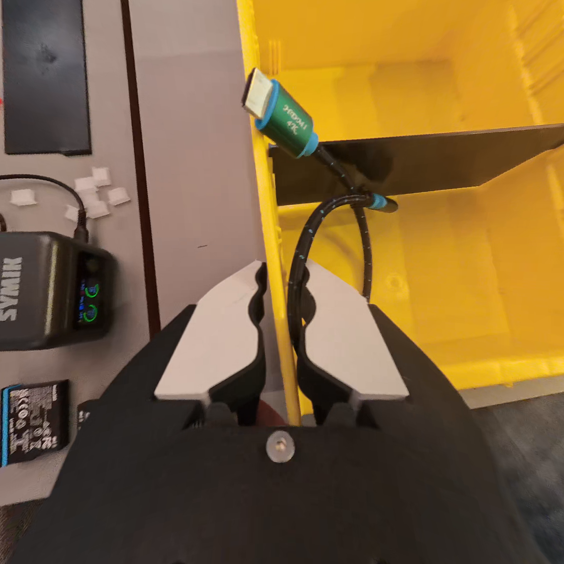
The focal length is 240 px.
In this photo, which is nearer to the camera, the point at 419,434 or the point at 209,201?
the point at 419,434

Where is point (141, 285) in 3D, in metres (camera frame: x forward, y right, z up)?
(0.206, -0.122, -0.003)

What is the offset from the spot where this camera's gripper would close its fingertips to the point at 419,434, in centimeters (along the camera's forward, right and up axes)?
(-8.8, 3.1, -4.5)

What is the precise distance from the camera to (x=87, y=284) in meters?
0.174

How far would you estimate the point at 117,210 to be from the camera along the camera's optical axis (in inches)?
8.35

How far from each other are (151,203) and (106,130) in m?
0.091

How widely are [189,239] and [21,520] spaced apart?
1289 mm

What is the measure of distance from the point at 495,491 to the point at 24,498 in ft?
1.003

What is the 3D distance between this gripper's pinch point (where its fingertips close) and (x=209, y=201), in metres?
0.107

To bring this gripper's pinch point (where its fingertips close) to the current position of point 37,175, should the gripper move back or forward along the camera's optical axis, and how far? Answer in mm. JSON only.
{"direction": "forward", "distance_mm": 68}

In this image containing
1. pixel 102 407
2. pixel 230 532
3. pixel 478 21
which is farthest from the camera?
pixel 478 21

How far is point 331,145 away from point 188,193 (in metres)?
0.132

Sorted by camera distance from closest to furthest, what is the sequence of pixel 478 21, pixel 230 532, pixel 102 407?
pixel 230 532 → pixel 102 407 → pixel 478 21

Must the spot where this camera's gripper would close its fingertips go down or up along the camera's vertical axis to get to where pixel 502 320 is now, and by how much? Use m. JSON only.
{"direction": "down", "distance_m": 0.043}

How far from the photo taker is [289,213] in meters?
0.201

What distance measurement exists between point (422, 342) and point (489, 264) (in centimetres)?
9.2

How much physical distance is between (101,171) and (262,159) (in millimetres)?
185

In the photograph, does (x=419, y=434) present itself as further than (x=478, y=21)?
No

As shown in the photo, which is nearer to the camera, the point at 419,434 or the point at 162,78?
the point at 419,434

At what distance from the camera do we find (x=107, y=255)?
0.195 metres

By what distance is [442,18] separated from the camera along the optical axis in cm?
19.3

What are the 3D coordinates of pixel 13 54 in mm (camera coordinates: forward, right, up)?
(221, -251, 213)

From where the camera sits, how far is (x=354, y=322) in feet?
0.279

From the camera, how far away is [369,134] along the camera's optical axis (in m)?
0.213

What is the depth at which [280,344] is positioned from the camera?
108 millimetres

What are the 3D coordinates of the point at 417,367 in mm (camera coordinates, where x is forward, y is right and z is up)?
(69, 40, -25)

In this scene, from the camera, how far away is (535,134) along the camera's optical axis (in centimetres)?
14.5
